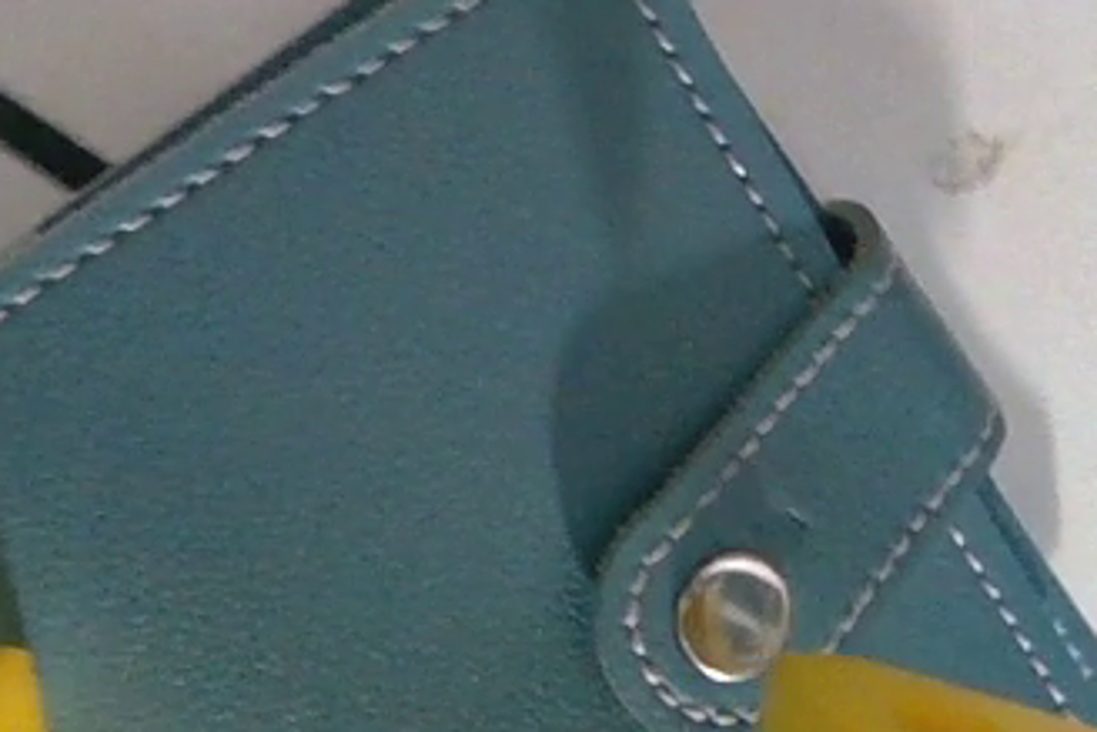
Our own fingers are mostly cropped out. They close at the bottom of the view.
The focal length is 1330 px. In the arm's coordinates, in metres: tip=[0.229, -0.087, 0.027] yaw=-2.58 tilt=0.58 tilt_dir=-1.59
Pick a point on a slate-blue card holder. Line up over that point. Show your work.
Slate-blue card holder: pixel (386, 329)
Where the gripper would land: (357, 676)
Offset right in the image ≈ 0.003 m
Offset up in the image ≈ 0.027 m
Image right, in the arm's axes = (cos(yaw), sin(yaw)) = (cos(-2.58), sin(-2.58)) = (-0.846, -0.533)
Image up, in the arm's axes = (-sin(yaw), cos(yaw)) = (0.533, -0.846)
Move = offset right × image right + offset up × image up = 0.003 × (-0.846, -0.533) + 0.027 × (0.533, -0.846) = (0.012, -0.024) m
Target = tip + move = (0.229, -0.087) + (0.012, -0.024) = (0.241, -0.111) m
Distance to move = √(0.012² + (-0.024)²) = 0.027 m
Lined up already (within 0.02 m)? 0.027 ≥ 0.02, so no
